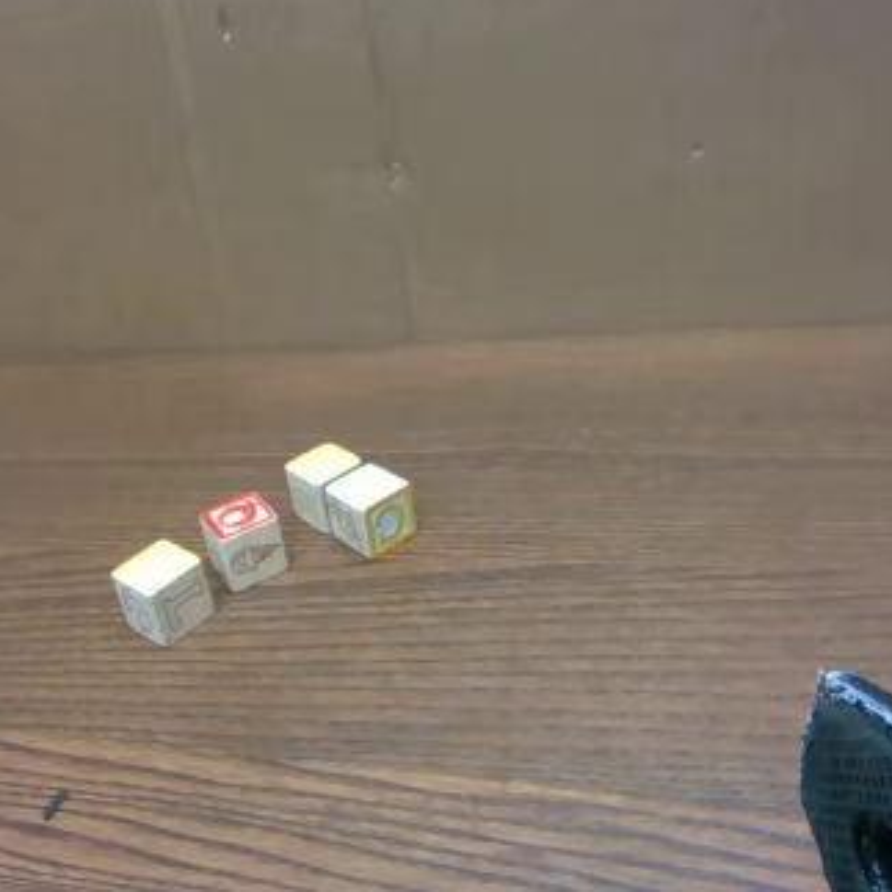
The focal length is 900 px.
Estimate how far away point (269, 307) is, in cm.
67.5
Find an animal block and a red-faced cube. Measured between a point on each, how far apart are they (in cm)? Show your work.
Animal block: at (368, 495), depth ≈ 42.5 cm
Red-faced cube: at (241, 523), depth ≈ 41.8 cm
Difference across the image ≈ 6.0 cm
Depth difference = 42.5 - 41.8 = 0.7 cm
Distance = √(difference across the image² + depth difference²) = √(6.0² + 0.7²) = 6.0 cm
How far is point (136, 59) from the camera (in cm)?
61.8
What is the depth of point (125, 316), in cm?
71.3
